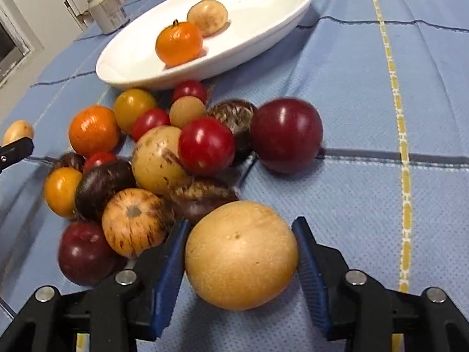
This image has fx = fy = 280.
- If this photo were flipped top-to-bottom, which side of the small can at 106,5 would the red tomato at 207,149 be on: right or left?
- Right.
- After swapping the positions of the small can at 106,5 and the red tomato at 207,149 in an editor, which side of the red tomato at 207,149 is the small can at 106,5 on, left or right?
- Right.
- Suppose someone insists the red tomato at 207,149 is not farther from the camera than the small can at 106,5. Are they wrong or right?
- Right.
- A robot ignoring depth compares the image sizes of the red tomato at 207,149 and the small can at 106,5. Would it underestimate or overestimate the true size of the small can at 106,5 relative to the red tomato at 207,149?
- Underestimate.
